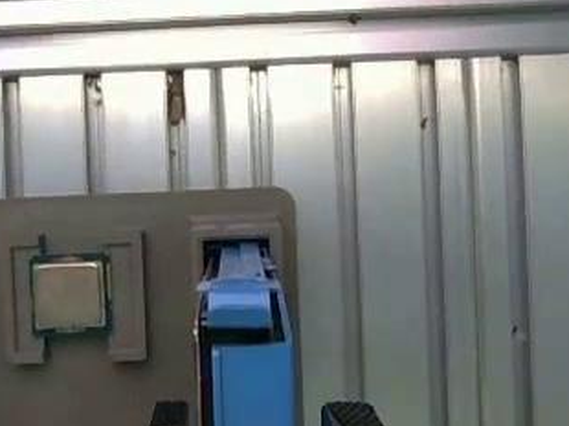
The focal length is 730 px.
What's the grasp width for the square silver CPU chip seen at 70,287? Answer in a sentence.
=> Edge to edge, the square silver CPU chip seen at 70,287 spans 1.3 inches.
